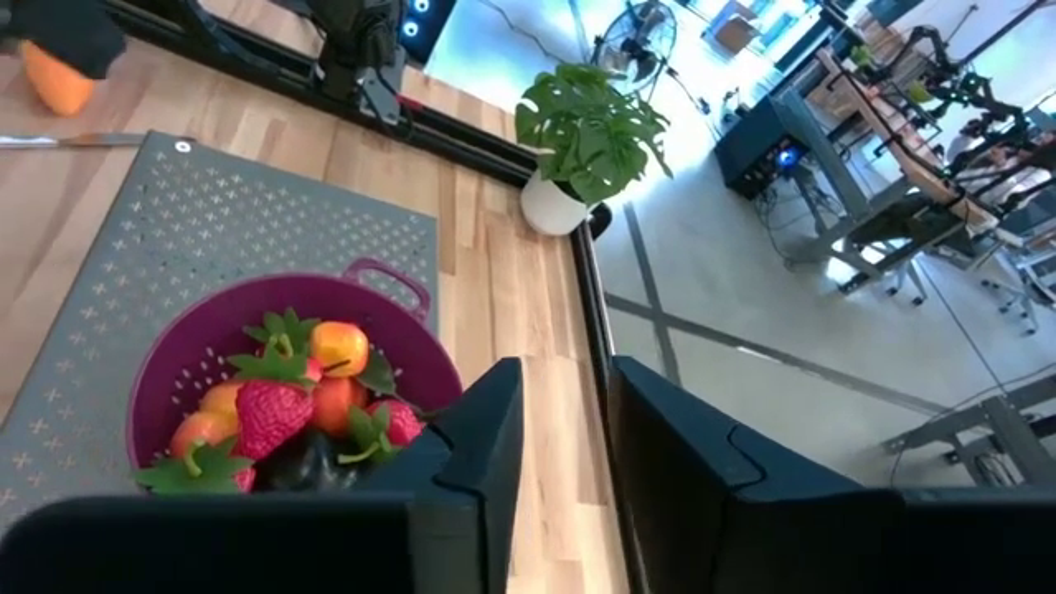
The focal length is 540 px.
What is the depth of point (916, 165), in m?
2.995
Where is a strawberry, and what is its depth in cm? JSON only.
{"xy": [273, 403], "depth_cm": 23.5}
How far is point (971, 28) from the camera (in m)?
3.394
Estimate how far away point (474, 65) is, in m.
2.851
